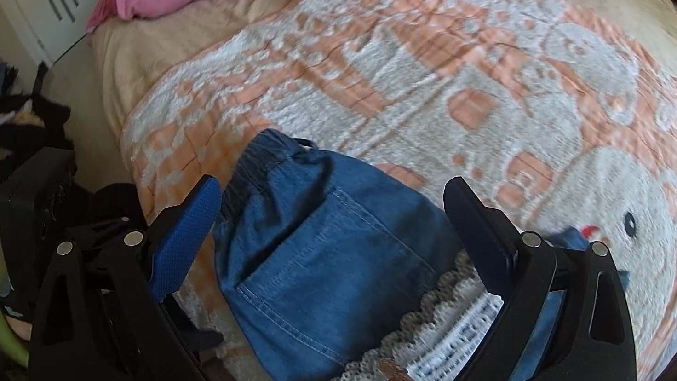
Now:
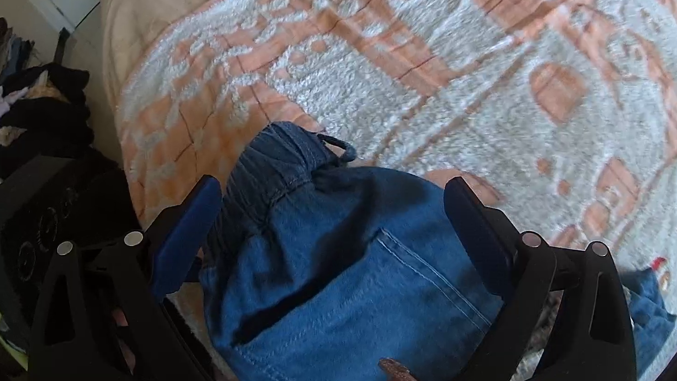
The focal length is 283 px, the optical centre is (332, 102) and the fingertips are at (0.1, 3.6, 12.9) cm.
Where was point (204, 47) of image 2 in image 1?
[205, 85]
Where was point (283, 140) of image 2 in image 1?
[274, 138]
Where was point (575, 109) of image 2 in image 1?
[485, 119]
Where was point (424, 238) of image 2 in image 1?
[364, 195]
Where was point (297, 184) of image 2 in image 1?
[284, 158]
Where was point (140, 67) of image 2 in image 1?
[147, 99]
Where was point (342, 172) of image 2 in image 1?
[310, 154]
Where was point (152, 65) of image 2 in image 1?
[159, 98]
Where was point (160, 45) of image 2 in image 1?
[165, 82]
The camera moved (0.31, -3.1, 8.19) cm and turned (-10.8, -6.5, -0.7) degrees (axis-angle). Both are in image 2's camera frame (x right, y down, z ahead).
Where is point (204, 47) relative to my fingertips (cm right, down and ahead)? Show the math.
Match in image 1: (205, 85)
Lens distortion: small
With the camera's turn undone = (205, 85) rotated by (10.8, 6.5, 0.7) degrees = (239, 31)
Disparity in x = 239 - 204 = 35 px
Pixels from centre = 239 - 332 = -93 px
Depth = (focal length * move right - pixels from centre * move ahead) / disparity = (283 * 0.31 - (-93) * 8.19) / 35 = (87.73 - (-761.67)) / 35 = 849.4 / 35 = 24.3 cm
Right of the camera ~ -12.0 cm
Down from the camera ~ -5.2 cm
From the fingertips = (right, down, depth) - fingertips = (-12.0, -5.2, 24.3) - (0.1, 3.6, 12.9) = (-12.1, -8.8, 11.4) cm
Would the fingertips close on that exact spot? no
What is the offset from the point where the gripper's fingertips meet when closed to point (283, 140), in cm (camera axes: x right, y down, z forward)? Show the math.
Match in image 1: (274, 138)
Lens distortion: small
With the camera's turn undone = (274, 138) rotated by (10.8, 6.5, 0.7) degrees = (307, 84)
Disparity in y = 84 - 140 = -56 px
Pixels from centre = 84 - 102 = -18 px
Depth = (focal length * move down - pixels from centre * move ahead) / disparity = (283 * (-3.1) - (-18) * 8.19) / (-56) = (-877.3 - (-147.42)) / (-56) = -729.88 / (-56) = 13.0 cm
Right of the camera = (x - centre x) * depth / focal length = (283 - 332) * 13.0 / 283 = -2.3 cm
Down from the camera = (y - centre y) * depth / focal length = (140 - 102) * 13.0 / 283 = 1.7 cm
From the fingertips = (right, down, depth) - fingertips = (-2.3, 1.7, 13.0) - (0.1, 3.6, 12.9) = (-2.4, -1.9, 0.1) cm
Would the fingertips close on that exact spot? maybe
